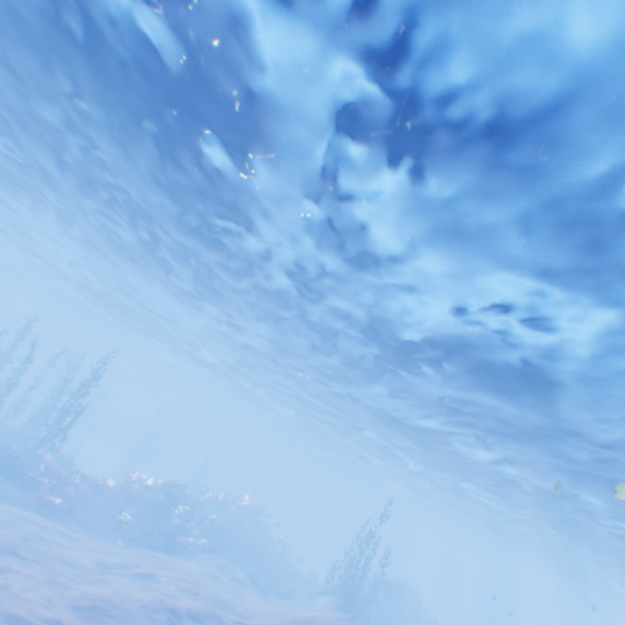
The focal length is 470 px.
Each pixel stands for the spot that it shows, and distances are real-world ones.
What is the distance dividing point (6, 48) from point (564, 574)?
58751 millimetres

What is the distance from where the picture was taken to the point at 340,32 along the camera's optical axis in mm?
8550

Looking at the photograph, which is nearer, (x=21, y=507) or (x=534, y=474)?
(x=21, y=507)

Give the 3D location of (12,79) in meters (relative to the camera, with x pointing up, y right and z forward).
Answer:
(7.31, -9.39, 16.73)

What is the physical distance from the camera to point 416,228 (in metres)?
11.7

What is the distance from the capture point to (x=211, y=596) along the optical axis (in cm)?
1759

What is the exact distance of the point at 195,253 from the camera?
70.0 ft

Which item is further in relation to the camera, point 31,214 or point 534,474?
point 31,214

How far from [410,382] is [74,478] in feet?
61.9

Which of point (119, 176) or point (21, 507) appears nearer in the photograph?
point (119, 176)

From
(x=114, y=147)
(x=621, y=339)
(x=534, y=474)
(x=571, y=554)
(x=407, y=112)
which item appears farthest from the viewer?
(x=571, y=554)

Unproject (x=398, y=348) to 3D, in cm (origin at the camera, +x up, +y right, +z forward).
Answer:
(-149, 356, 1840)

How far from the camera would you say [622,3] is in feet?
19.2

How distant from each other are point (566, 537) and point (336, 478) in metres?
48.7

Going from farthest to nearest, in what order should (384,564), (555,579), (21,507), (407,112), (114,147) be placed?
1. (555,579)
2. (384,564)
3. (21,507)
4. (114,147)
5. (407,112)

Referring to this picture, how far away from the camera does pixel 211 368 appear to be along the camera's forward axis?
44274 millimetres

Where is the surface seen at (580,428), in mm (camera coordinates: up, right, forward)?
(-4282, 9920, 15832)

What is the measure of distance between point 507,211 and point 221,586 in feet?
70.5

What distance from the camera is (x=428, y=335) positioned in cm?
1615

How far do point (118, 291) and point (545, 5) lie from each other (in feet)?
112

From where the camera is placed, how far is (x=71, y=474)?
1036 inches

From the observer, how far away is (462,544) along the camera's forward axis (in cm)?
6756

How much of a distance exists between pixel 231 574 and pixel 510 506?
1991cm
